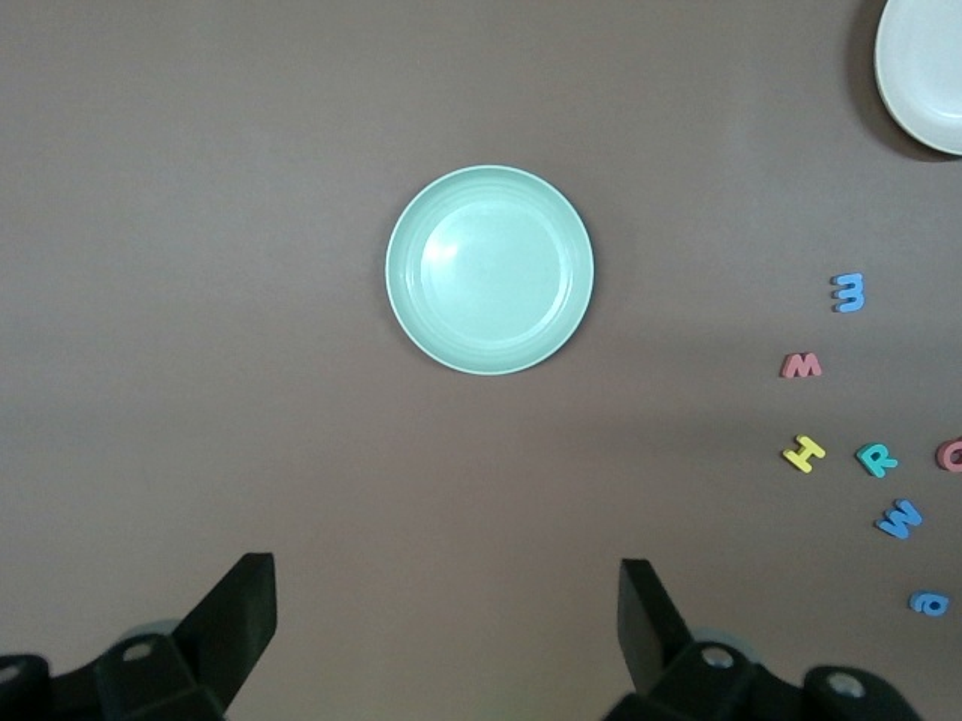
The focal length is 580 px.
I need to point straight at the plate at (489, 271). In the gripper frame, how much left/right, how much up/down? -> right 1.3 cm / up 12.0 cm
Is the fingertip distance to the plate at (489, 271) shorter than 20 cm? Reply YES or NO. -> NO
